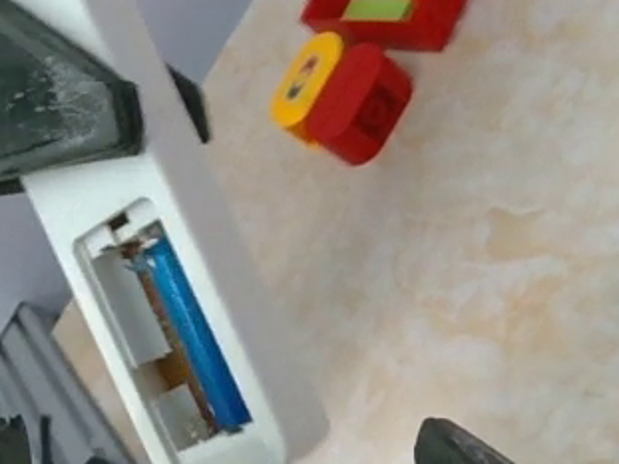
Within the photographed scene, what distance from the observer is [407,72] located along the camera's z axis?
1.700ft

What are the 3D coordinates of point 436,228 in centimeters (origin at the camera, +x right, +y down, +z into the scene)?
(6.5, -0.1, 45.9)

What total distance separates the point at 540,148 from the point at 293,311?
0.164 metres

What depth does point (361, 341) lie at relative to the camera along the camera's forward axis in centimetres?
46.1

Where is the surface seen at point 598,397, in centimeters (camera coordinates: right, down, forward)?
(12.0, 7.0, 36.4)

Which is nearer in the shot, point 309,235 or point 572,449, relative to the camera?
point 572,449

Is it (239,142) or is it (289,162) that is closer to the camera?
(289,162)

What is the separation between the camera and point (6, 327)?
0.724m

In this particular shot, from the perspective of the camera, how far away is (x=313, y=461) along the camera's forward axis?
0.448 metres

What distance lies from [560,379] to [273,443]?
24.0 centimetres

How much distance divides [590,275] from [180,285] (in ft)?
0.865

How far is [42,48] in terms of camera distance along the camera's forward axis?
0.167m

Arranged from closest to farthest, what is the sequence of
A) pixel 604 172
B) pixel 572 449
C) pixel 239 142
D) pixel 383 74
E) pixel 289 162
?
1. pixel 572 449
2. pixel 604 172
3. pixel 383 74
4. pixel 289 162
5. pixel 239 142

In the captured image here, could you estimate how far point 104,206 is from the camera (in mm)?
176

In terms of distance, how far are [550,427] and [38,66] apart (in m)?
0.281

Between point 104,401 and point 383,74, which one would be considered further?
point 104,401

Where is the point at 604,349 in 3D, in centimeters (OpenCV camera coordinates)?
(12.4, 5.0, 37.1)

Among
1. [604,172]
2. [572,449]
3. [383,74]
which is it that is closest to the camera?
[572,449]

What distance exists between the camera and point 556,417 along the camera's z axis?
0.371 metres

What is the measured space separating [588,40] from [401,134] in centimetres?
11.0

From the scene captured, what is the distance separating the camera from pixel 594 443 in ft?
1.171

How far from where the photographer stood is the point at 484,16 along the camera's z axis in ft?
1.636

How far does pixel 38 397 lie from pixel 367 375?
317 millimetres
